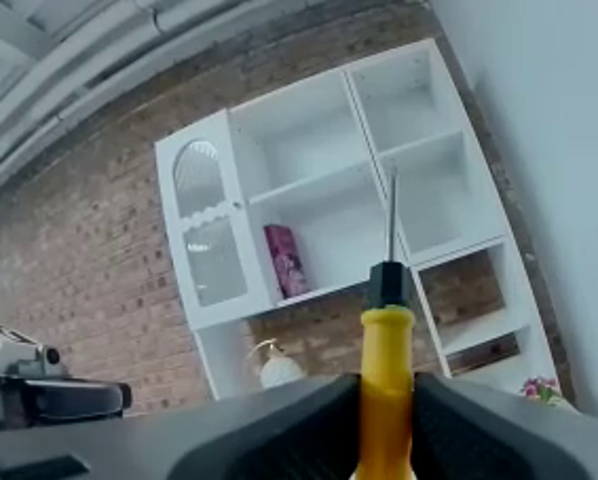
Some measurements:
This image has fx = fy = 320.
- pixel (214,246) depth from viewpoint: 103.9 centimetres
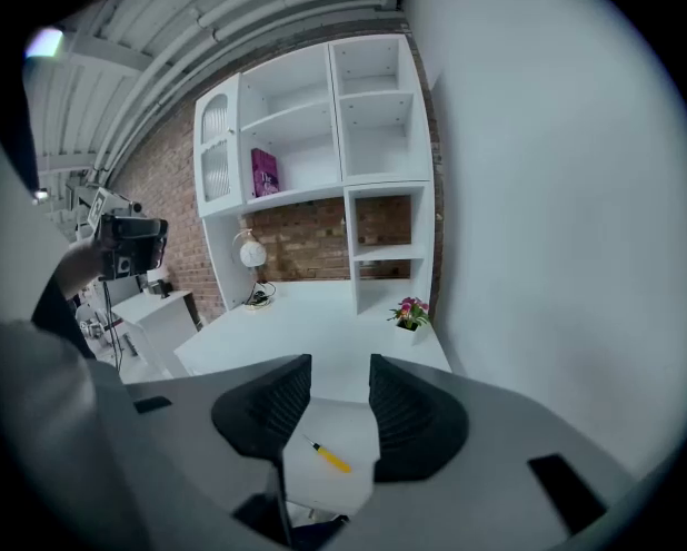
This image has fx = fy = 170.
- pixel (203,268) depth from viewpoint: 116.4 centimetres
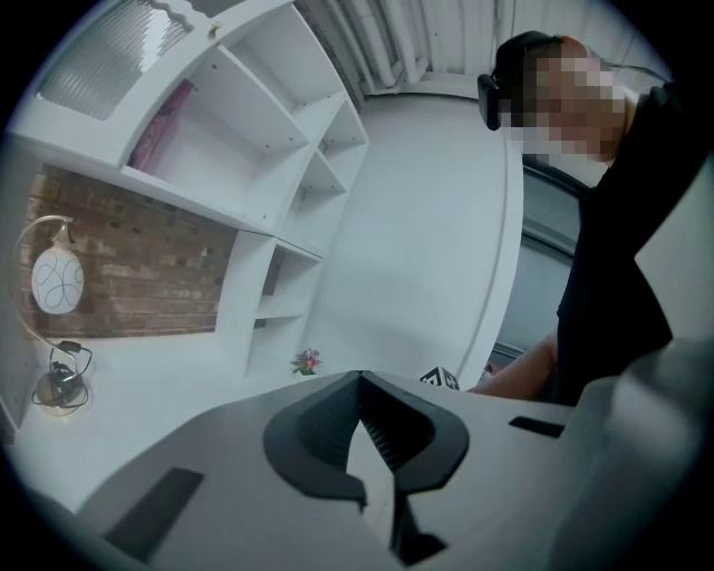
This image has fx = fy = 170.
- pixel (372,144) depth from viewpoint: 92.6 centimetres
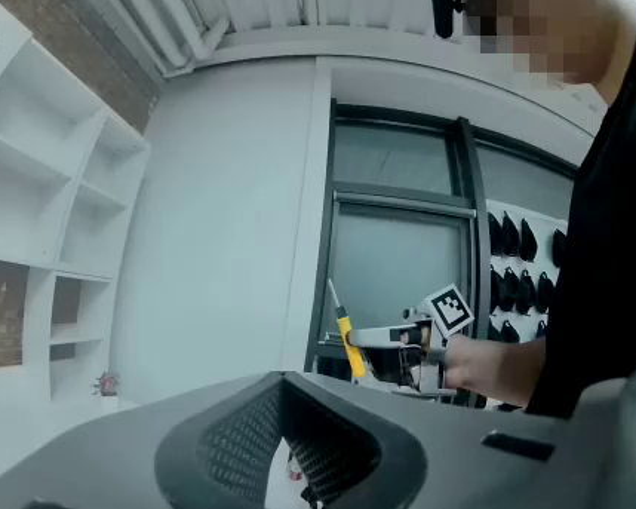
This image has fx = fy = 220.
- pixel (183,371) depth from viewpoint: 80.4 centimetres
